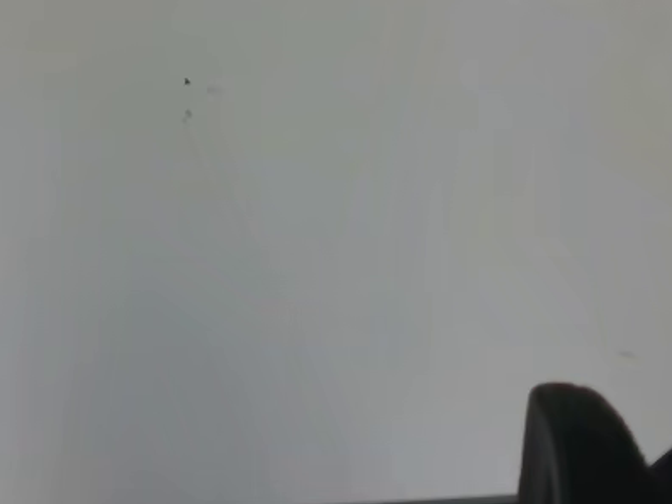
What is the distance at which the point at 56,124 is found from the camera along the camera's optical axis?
1.787 ft

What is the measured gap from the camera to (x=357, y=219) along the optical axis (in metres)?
0.53

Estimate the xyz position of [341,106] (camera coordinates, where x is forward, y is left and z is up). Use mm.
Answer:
(553, -3, 78)

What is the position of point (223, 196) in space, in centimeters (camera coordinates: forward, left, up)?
(52.9, 5.8, 2.9)

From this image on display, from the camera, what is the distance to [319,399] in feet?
1.59

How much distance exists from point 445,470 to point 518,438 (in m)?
0.04

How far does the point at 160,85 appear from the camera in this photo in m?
0.56

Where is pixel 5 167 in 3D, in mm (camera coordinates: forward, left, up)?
(533, 172, 44)

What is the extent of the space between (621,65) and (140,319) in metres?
0.29

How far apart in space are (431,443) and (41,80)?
0.28 meters

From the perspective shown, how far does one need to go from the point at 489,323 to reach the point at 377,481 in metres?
0.09

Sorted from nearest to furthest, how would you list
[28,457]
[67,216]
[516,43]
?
[28,457] < [67,216] < [516,43]

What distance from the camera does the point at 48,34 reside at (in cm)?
56.9

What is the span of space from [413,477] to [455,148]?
0.570ft

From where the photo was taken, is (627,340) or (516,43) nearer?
(627,340)

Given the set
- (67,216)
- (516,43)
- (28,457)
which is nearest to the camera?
(28,457)

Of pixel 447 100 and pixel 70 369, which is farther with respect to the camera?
pixel 447 100

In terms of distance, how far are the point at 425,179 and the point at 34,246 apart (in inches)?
7.91

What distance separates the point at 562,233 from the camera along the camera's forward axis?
1.721 ft

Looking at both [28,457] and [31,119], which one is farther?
[31,119]

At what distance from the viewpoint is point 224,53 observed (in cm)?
56.6

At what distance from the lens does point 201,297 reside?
505mm

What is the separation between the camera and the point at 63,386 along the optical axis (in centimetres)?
48.4
